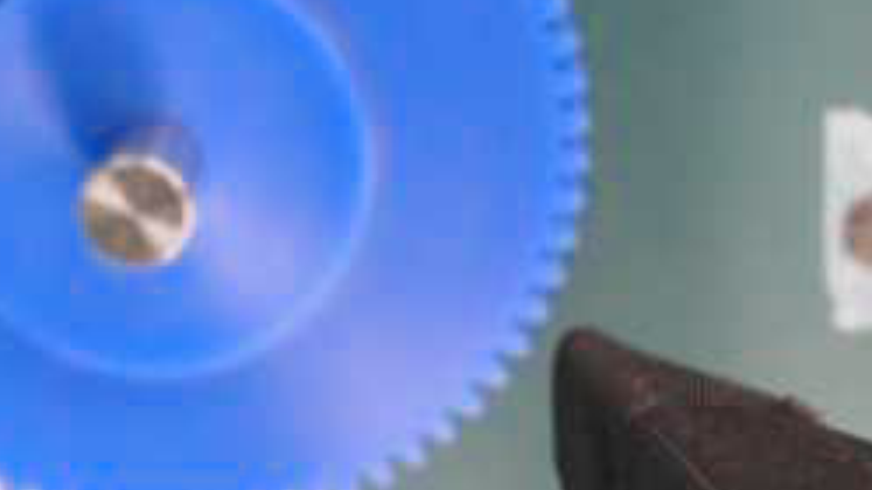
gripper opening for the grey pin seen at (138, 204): 1.2 cm
